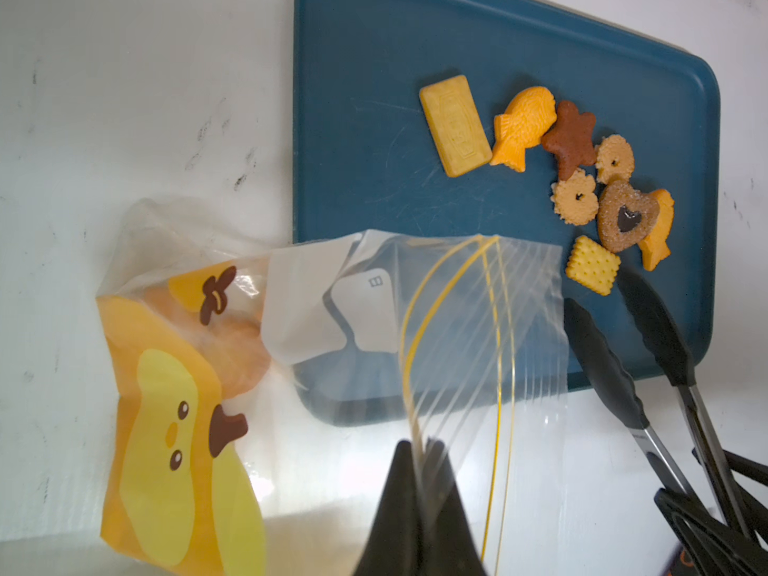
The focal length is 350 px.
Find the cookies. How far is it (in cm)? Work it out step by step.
Pixel: (576, 198)
Edge pixels: (572, 174), (576, 225)
Span in the image = sqrt((576 - 572)**2 + (225 - 174)**2) = 51 px
True span ~ 3.7 cm
Distance = focal length * true span / span in the image = 350 * 3.7 / 51 = 25.4 cm
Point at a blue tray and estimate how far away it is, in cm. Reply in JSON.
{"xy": [355, 81], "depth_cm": 21.6}
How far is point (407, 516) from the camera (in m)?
0.07
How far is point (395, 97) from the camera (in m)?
0.23
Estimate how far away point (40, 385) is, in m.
0.17
